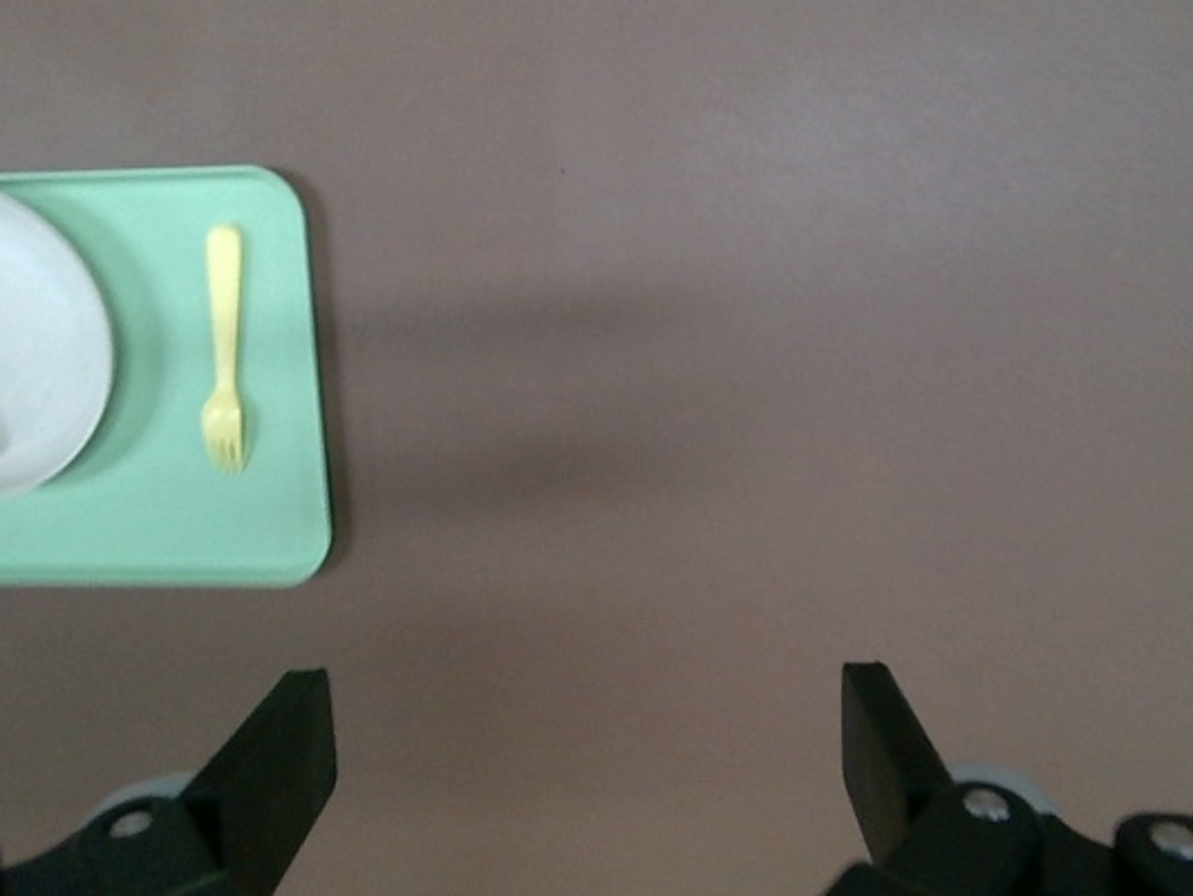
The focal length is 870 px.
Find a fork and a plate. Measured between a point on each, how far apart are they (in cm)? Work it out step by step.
Fork: pixel (224, 348), depth ≈ 54.2 cm
Plate: pixel (14, 368), depth ≈ 55.4 cm
Offset across the image ≈ 14.4 cm
Depth offset = 55.4 − 54.2 = 1.2 cm
Total distance = √(offset across the image² + depth offset²) = √(14.4² + 1.2²) = 14.4 cm
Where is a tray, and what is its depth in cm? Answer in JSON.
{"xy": [193, 538], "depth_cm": 56.5}
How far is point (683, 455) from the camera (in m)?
0.537
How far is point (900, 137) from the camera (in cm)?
49.8
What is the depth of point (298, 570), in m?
0.562
